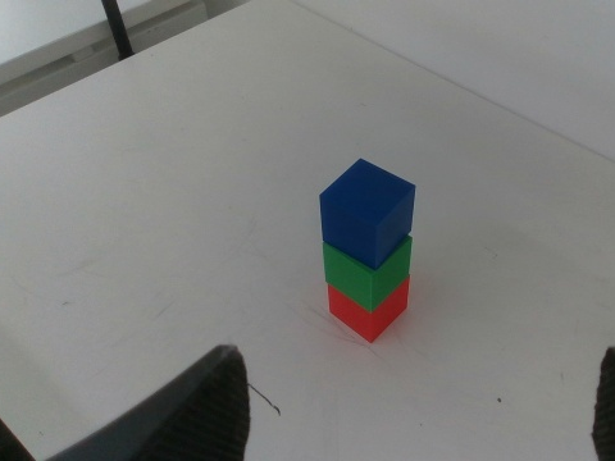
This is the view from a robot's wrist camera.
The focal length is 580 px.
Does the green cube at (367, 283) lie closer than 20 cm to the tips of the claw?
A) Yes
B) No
B) No
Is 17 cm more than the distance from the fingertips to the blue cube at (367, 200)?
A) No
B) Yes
A) No
